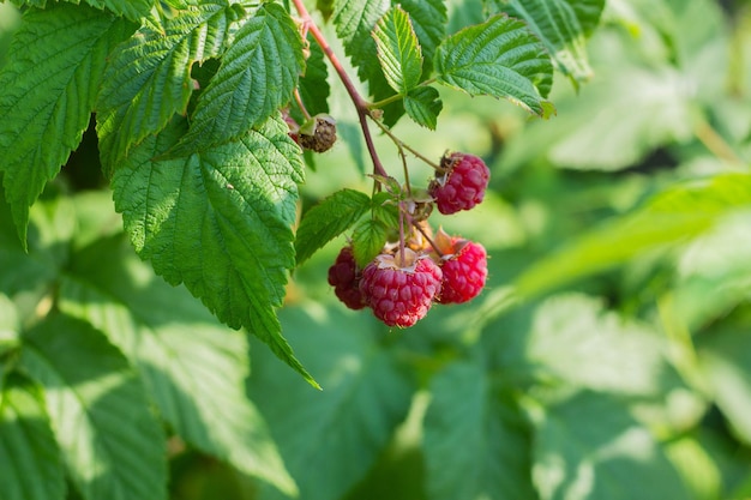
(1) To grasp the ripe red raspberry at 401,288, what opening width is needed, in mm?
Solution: 18 millimeters.
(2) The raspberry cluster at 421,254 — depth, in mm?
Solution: 330 millimeters.
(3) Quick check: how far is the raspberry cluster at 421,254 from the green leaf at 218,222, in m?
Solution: 0.055 meters.
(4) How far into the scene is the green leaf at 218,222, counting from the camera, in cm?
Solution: 30.1 centimeters.
